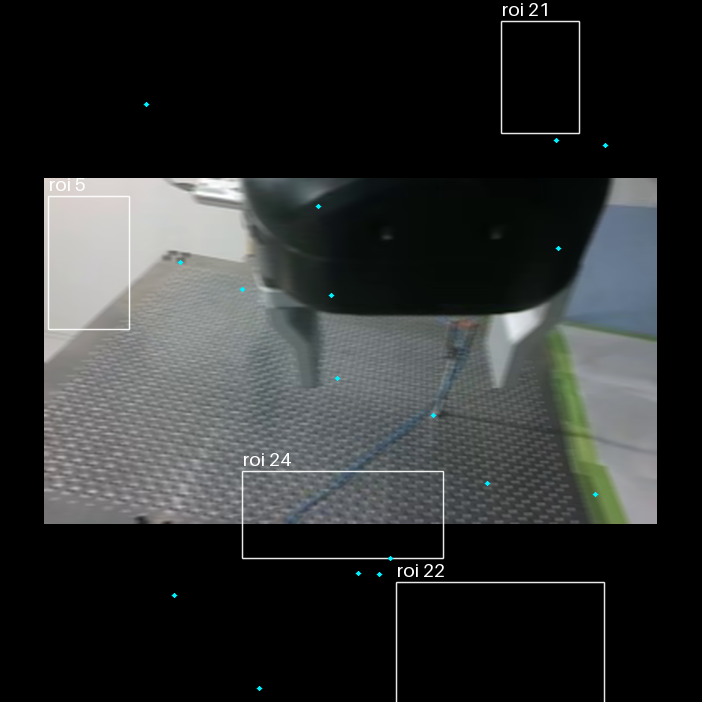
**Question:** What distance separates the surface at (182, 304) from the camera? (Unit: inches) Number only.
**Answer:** 37.2

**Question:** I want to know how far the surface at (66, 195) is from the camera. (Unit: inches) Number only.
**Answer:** 62.4

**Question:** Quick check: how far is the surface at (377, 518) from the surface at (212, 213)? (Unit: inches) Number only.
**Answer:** 48.2

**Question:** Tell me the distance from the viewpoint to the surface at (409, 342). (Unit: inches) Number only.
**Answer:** 36.8

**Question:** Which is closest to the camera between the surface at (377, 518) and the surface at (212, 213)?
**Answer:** surface at (377, 518)

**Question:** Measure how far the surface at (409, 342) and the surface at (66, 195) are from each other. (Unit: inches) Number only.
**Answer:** 49.7

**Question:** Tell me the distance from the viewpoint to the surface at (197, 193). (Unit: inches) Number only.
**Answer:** 28.7

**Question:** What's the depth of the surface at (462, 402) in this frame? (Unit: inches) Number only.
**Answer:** 31.7

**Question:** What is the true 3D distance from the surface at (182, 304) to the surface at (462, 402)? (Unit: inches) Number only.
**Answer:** 21.2

